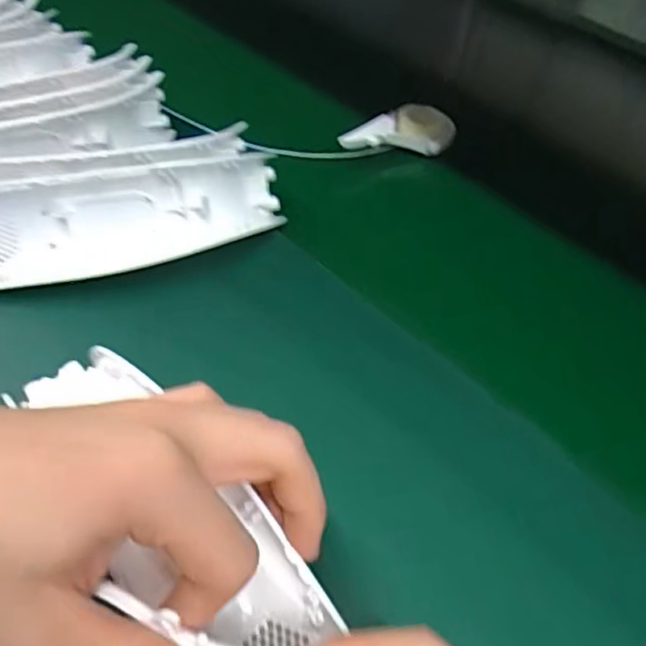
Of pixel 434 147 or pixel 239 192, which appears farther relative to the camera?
pixel 434 147

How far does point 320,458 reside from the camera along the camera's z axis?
374mm

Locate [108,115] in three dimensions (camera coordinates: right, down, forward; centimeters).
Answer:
(-13.1, -12.7, 37.0)

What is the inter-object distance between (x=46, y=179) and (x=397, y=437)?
9.28 inches

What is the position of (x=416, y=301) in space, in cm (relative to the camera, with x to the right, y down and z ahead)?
(7.0, -1.6, 45.2)

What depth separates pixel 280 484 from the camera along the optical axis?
0.203m

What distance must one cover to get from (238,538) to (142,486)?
0.106ft

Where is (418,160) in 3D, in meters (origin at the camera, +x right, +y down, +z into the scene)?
(0.070, -0.119, 0.432)

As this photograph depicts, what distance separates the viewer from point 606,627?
0.297m

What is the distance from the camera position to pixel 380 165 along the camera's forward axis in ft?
1.432

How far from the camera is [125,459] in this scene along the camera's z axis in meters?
0.169

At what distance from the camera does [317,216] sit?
426 mm

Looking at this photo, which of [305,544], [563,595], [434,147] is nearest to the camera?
[305,544]

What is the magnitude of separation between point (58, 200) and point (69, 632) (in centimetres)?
22.8

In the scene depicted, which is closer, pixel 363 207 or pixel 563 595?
pixel 563 595

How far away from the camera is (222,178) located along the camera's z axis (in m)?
0.337

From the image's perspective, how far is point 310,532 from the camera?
8.36 inches

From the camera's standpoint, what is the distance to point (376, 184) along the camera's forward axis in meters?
0.437

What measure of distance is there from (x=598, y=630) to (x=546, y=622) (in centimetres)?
2.4

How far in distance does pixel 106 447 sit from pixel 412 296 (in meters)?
0.315

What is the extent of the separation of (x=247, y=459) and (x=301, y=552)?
4.6cm

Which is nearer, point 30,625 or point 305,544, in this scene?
point 30,625

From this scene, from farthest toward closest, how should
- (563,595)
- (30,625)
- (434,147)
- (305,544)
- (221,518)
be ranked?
(434,147)
(563,595)
(305,544)
(221,518)
(30,625)
